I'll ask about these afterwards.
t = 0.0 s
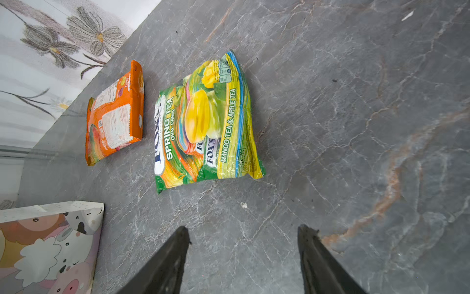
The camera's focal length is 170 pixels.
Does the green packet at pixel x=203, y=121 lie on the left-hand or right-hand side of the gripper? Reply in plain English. Left.
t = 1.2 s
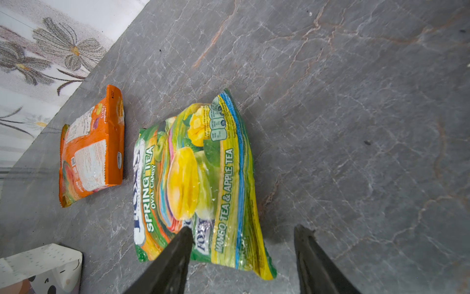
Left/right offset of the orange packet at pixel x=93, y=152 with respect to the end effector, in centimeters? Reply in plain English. That's 20.3cm to the left.
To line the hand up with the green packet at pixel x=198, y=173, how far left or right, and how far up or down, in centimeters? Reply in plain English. Move 3.0cm to the left and 1.2cm up to align with the green packet at pixel x=198, y=173.
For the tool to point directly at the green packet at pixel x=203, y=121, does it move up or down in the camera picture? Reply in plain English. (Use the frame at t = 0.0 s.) Move up in the image.
